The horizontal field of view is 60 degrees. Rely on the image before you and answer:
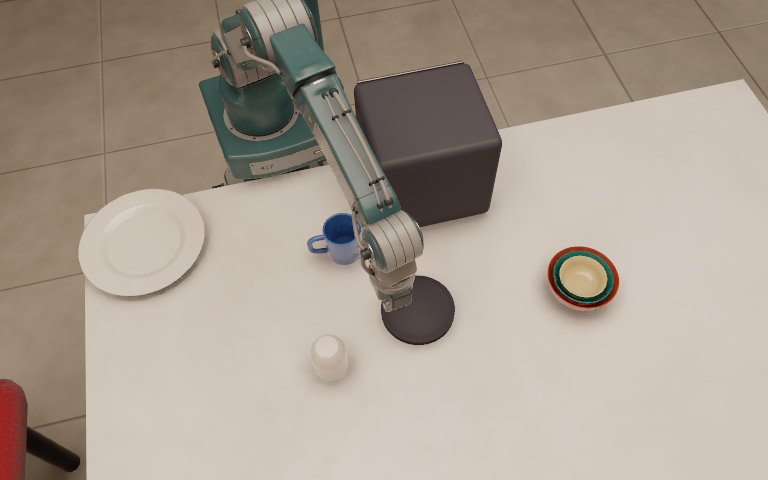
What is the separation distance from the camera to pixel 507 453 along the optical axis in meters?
1.159

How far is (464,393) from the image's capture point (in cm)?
121.6

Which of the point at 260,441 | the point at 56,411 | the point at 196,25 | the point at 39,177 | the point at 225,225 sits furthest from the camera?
the point at 196,25

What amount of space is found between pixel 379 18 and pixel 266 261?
178.8cm

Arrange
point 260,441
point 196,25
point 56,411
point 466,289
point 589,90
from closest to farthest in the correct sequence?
point 260,441, point 466,289, point 56,411, point 589,90, point 196,25

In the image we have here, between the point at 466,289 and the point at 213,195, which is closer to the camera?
the point at 466,289

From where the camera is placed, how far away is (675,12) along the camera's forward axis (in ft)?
9.241

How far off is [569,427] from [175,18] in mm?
2457

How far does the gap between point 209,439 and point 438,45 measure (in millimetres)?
2019

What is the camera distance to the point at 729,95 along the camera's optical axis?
1.574 metres

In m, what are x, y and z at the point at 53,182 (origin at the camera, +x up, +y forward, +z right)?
(0.210, 2.428, -1.207)

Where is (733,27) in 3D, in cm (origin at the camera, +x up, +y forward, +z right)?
(88.2, 276.1, 145.1)

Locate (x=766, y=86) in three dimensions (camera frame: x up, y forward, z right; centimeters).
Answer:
(59.7, 258.8, 148.8)

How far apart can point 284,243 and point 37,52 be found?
202.6 cm

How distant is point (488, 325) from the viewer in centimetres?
128.4

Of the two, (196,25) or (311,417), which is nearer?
(311,417)

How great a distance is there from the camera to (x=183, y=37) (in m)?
2.809

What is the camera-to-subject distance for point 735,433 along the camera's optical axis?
1167 millimetres

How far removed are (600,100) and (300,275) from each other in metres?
1.695

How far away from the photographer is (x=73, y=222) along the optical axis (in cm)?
233.5

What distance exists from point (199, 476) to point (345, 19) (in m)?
2.171

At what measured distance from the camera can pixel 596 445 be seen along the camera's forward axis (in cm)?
116.2
